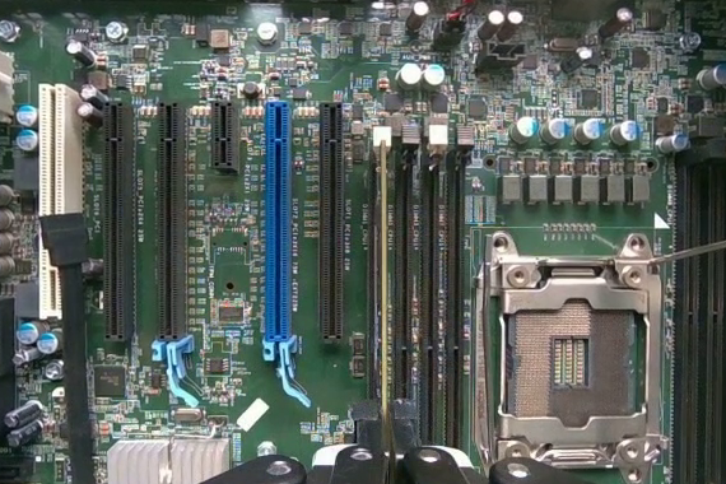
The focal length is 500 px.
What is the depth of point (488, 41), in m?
0.191
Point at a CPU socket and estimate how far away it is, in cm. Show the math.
Pixel: (578, 358)
Edge pixels: (478, 359), (660, 359)
Size in the image = 660 − 478 = 182 px
Physical size ≈ 7.5 cm
Distance = focal length × physical size / size in the image = 500 × 7.5 / 182 = 20.6 cm
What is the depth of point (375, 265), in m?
0.199
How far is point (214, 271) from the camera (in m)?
0.199
